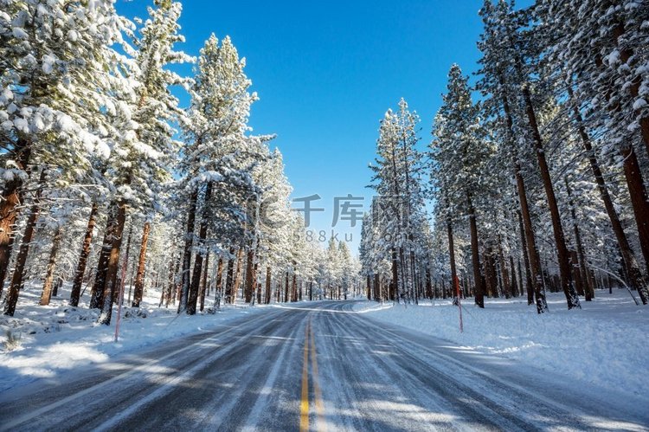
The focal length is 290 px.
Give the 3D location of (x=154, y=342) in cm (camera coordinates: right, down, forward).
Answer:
(-560, 416, 953)

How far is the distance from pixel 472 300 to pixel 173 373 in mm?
31873

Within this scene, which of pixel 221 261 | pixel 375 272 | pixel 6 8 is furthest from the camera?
pixel 375 272

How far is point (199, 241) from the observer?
18.0 meters

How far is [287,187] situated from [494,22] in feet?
93.0

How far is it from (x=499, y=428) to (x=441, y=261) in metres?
57.2

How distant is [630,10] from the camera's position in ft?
25.8

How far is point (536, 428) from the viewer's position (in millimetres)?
3676

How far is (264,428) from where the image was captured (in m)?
3.53

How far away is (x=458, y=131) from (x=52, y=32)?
22401 millimetres

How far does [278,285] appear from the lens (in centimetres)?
6091

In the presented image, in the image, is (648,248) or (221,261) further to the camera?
(221,261)

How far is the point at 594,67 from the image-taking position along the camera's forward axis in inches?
423

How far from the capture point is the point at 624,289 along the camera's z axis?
31.2 meters

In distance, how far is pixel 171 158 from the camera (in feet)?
49.7

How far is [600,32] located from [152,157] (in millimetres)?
17042

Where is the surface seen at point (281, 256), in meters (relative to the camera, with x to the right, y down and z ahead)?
(-5.49, 5.21, 37.09)

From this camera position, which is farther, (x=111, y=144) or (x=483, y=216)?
(x=483, y=216)

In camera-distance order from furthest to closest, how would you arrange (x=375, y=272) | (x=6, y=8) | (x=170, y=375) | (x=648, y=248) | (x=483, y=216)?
(x=375, y=272), (x=483, y=216), (x=648, y=248), (x=6, y=8), (x=170, y=375)

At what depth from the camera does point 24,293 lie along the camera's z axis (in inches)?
1134

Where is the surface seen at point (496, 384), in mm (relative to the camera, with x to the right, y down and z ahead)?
(3218, 3162, 5426)

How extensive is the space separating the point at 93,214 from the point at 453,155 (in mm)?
24578

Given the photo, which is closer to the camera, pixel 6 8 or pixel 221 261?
pixel 6 8
